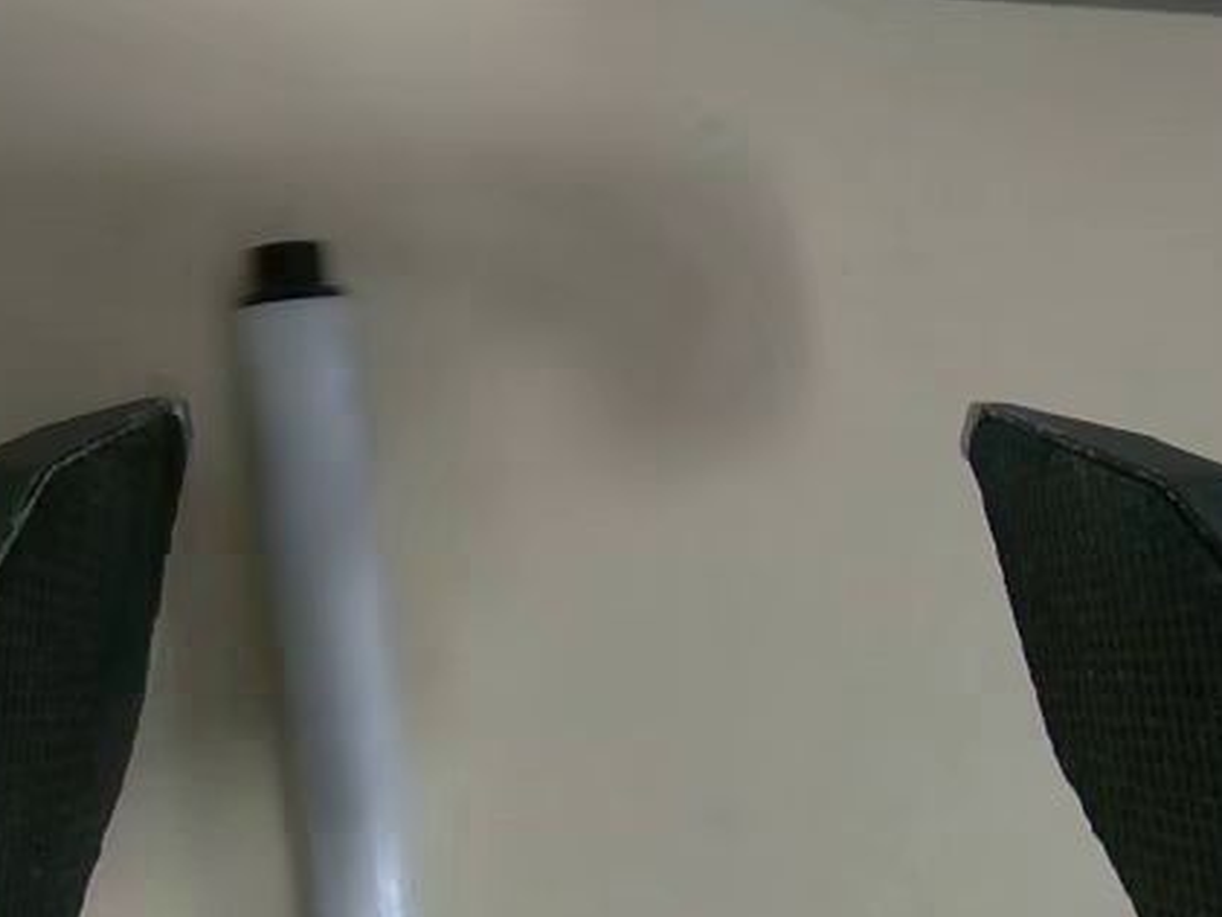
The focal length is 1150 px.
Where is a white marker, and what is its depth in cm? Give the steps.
Position in the image: (291, 320)
Opposite edges: (281, 638), (385, 626)
Size in pixels = sqrt((385 - 281)**2 + (638 - 626)**2) = 105 px
Physical size ~ 1.0 cm
Depth = focal length * physical size / size in pixels = 1150 * 1.0 / 105 = 11.0 cm
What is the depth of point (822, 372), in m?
0.14
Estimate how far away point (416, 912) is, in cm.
11.8
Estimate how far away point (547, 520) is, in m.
0.13
